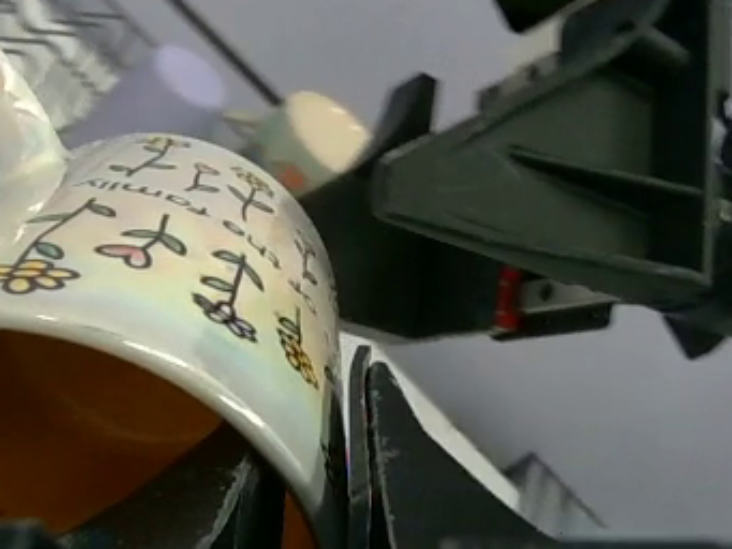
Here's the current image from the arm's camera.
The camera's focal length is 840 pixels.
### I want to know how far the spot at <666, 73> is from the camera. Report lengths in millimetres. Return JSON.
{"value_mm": 209}

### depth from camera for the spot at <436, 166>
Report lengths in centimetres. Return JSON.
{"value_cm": 17.8}

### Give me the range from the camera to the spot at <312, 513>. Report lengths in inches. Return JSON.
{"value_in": 3.9}

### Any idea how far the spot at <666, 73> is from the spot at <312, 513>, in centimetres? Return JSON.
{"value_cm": 15.8}

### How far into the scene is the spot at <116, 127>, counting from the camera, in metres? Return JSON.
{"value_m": 0.504}

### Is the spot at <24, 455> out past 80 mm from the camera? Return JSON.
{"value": true}

